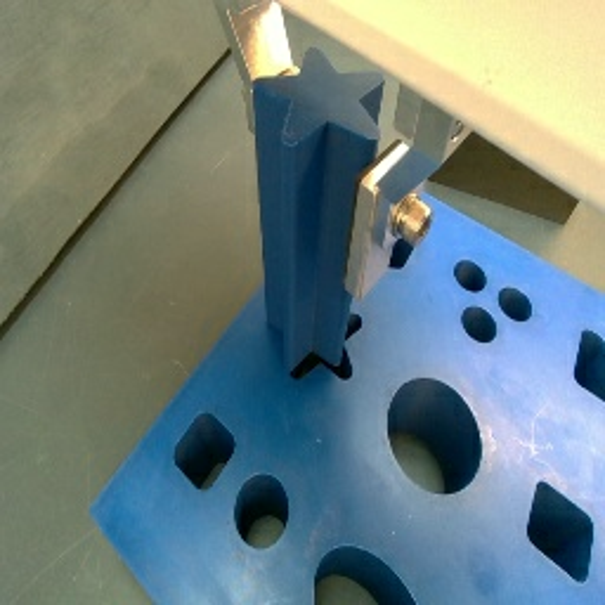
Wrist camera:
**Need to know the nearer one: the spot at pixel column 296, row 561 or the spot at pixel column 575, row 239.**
The spot at pixel column 296, row 561

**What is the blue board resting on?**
It is resting on a flat, plain greyish-green surface with a dark seam running across it.

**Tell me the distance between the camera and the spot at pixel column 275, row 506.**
~7.4 inches

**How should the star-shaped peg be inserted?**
Keep it upright and line up its points with the star-shaped hole before lowering it gently.

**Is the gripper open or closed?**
It is closed around a blue star-shaped peg, with a metal finger on either side.

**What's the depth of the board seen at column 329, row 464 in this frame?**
~6.5 inches

